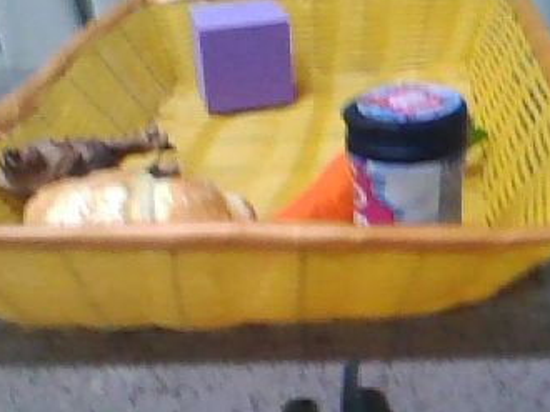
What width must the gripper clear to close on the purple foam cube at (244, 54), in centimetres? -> 6.2 cm
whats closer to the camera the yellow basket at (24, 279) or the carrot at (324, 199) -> The yellow basket
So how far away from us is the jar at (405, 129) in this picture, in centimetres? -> 29.9 cm
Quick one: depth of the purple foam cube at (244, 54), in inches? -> 21.1 in
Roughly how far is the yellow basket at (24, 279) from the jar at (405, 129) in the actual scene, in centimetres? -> 15.0 cm
